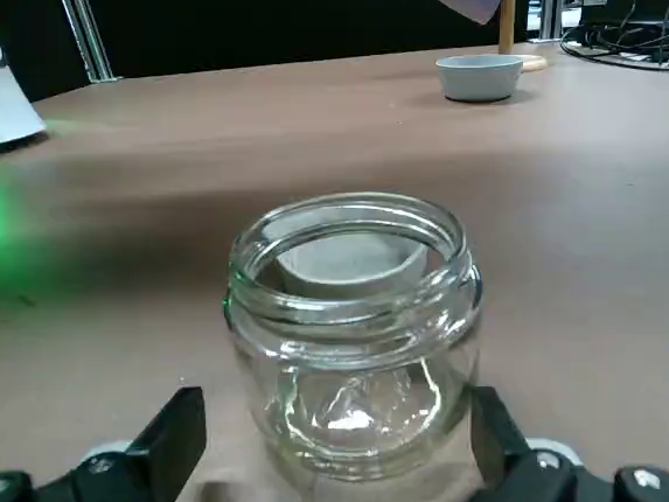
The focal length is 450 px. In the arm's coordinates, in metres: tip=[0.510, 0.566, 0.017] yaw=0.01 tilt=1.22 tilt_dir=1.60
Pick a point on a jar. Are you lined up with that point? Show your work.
Jar: at (360, 381)
Where the gripper would land if lowered straight down: (341, 392)
Offset right in the picture ≈ 0.006 m
Offset up in the picture ≈ 0.004 m
Picture right, in the arm's axes = (cos(yaw), sin(yaw)) = (cos(0.01), sin(0.01)) = (1.000, 0.010)
Picture up, in the arm's axes = (-sin(yaw), cos(yaw)) = (-0.010, 1.000)
Move = offset right × picture right + offset up × picture up = 0.006 × (1.000, 0.010) + 0.004 × (-0.010, 1.000) = (0.006, 0.004) m
Goal = tip + move = (0.510, 0.566) + (0.006, 0.004) = (0.516, 0.570) m
Length of the move = √(0.006² + 0.004²) = 0.007 m
Lined up (within 0.02 m)? 0.007 < 0.02, so yes
